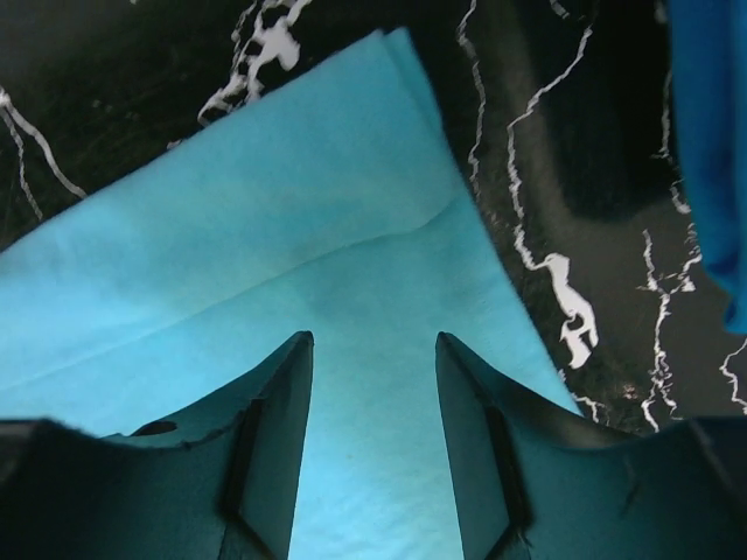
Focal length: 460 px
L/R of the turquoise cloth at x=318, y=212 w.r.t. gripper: left
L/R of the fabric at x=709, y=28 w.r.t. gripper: right
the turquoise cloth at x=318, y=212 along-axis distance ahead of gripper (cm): 3
